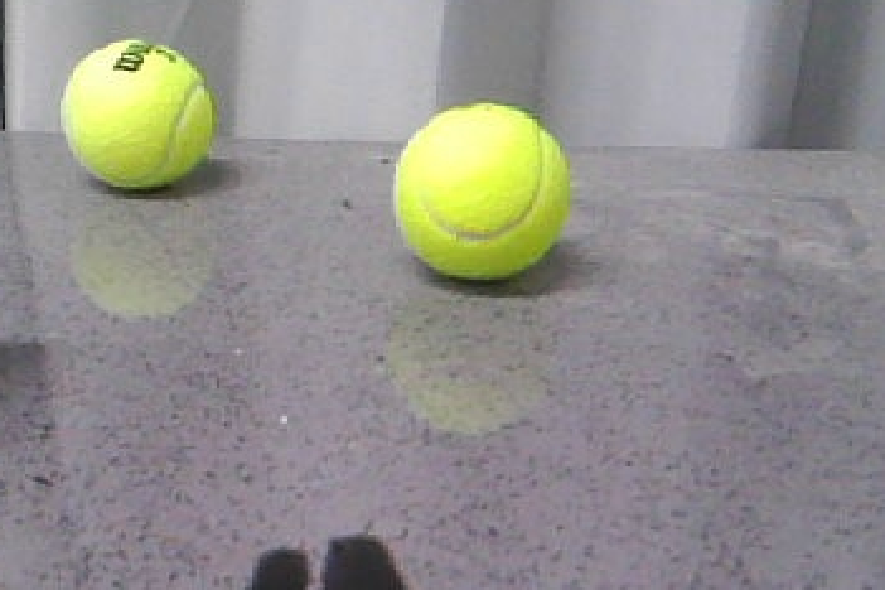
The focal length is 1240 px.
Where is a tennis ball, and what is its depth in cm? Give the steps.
Pixel: (482, 177)
Endpoints: (394, 191), (568, 191)
Apparent size = 568 - 394 = 174 px
Real size ≈ 6.5 cm
Distance = focal length · real size / apparent size = 1240 · 6.5 / 174 = 46.3 cm
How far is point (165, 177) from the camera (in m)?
0.563
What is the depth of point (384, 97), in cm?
67.9
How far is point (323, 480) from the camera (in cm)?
33.7
